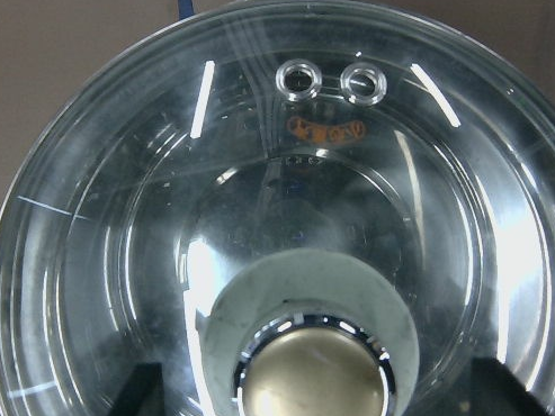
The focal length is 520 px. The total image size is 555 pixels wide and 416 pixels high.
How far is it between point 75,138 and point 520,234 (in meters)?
0.179

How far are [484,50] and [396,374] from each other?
0.385ft

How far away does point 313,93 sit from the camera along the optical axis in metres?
0.203

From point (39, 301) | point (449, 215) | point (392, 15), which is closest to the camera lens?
point (392, 15)

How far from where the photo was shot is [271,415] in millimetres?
140

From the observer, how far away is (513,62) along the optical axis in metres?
0.314

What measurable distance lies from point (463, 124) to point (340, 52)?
56 mm

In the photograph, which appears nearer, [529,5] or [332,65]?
[332,65]

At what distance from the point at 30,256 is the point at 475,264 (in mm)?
183

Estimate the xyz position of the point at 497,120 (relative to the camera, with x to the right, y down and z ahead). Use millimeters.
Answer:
(84, -33, 196)

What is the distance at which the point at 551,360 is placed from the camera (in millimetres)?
211

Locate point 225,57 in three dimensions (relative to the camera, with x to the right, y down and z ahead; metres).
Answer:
(-0.020, -0.058, 0.198)

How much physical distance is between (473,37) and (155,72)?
0.211m

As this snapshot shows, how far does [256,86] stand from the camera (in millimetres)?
208

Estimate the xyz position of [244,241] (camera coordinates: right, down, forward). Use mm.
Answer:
(-15, 15, 239)

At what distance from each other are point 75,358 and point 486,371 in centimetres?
15.9

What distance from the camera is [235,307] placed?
163mm

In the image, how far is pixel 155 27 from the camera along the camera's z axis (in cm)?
31.8

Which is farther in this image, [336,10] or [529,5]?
[529,5]

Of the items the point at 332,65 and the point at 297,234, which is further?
the point at 297,234

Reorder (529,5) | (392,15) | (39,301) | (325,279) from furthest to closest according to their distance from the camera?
1. (529,5)
2. (39,301)
3. (392,15)
4. (325,279)

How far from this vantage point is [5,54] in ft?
1.058

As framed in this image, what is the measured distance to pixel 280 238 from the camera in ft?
0.783
